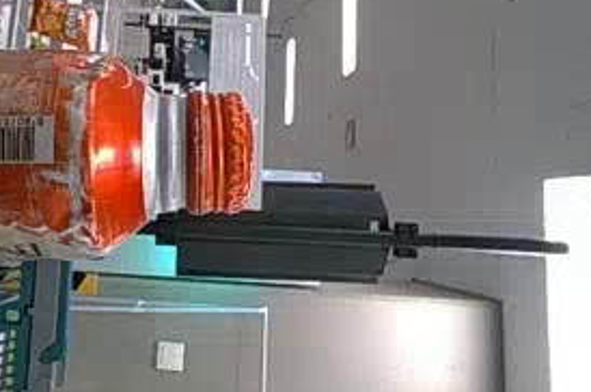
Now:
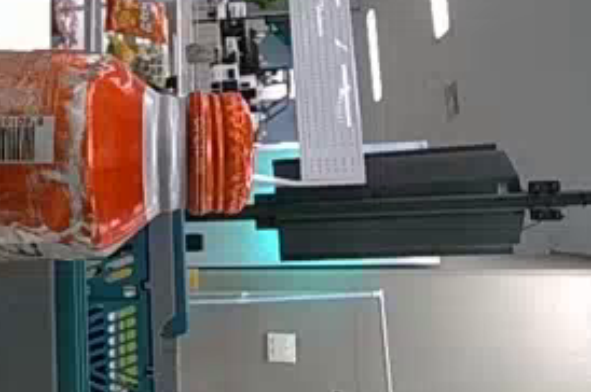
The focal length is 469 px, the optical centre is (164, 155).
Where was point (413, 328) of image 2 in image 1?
[290, 343]
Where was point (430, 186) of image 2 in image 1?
[315, 218]
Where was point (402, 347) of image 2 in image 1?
[279, 360]
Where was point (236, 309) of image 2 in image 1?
[130, 317]
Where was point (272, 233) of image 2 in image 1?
[171, 249]
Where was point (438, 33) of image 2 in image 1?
[346, 72]
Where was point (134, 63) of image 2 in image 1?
hidden
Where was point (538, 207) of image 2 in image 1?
[399, 246]
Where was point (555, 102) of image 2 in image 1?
[430, 149]
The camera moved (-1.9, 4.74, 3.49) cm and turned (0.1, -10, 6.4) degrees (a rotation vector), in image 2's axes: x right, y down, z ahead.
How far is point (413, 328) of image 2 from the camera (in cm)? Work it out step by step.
Same point in image 1: (290, 343)
Lens distortion: small
Corrected for the turn = (290, 343) rotated by (-0.1, 10, -6.4) degrees = (405, 336)
Disparity in x = 405 - 413 = -8 px, too small to triangulate
Depth ~ 200.1 cm
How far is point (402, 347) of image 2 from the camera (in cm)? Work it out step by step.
Same point in image 1: (279, 360)
Lens distortion: small
Corrected for the turn = (279, 360) rotated by (-0.1, 10, -6.4) degrees = (395, 355)
Disparity in y = 355 - 347 = 8 px, too small to triangulate
Depth ~ 200.5 cm
